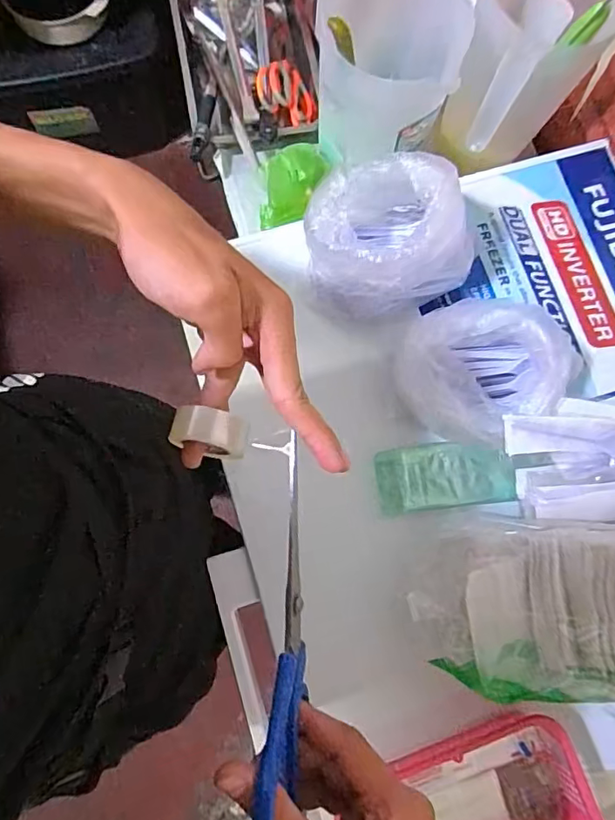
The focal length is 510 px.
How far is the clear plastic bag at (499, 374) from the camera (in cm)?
54.3
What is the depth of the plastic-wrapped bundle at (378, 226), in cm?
54.9
